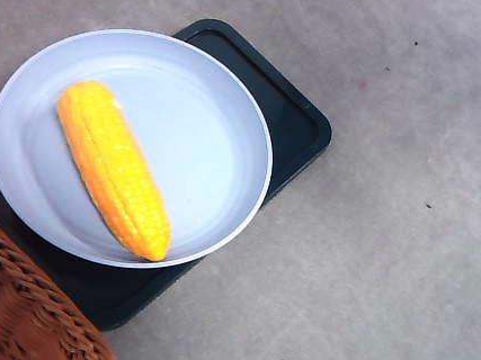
[request] Should someone behind the camera, looking the same way, grab the corn with their left or right hand if they want to reach across their body?
[reply] right
[request] If a curtain were drawn across the photo starting from the right edge, would the corn be hidden before the centre is?
[reply] no
